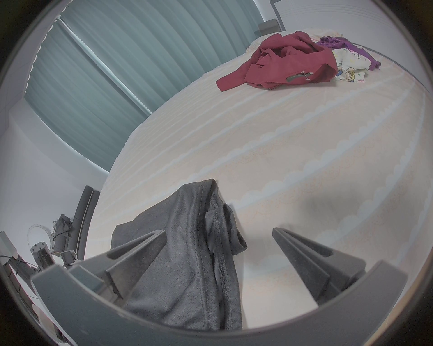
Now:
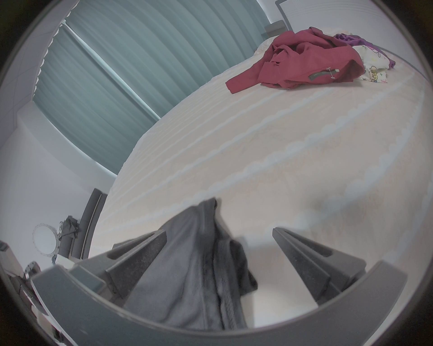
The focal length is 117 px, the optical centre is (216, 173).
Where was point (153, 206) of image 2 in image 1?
[151, 191]
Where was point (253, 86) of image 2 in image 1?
[240, 85]
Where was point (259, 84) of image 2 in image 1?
[246, 83]
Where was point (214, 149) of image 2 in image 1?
[204, 141]
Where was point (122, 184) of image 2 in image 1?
[116, 177]
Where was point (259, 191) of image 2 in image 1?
[238, 169]
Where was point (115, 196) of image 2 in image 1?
[110, 189]
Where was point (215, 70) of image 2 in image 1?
[207, 66]
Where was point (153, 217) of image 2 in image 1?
[152, 200]
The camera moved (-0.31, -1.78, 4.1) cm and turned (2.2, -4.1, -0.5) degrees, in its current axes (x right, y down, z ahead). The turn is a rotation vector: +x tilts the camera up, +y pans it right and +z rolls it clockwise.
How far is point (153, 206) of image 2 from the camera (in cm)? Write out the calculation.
Same point in image 1: (151, 191)
Lens distortion: too large to triangulate
Depth: about 22.5 cm
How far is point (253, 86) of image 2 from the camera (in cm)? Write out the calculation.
Same point in image 1: (240, 85)
Lens distortion: too large to triangulate
Depth: about 28.5 cm
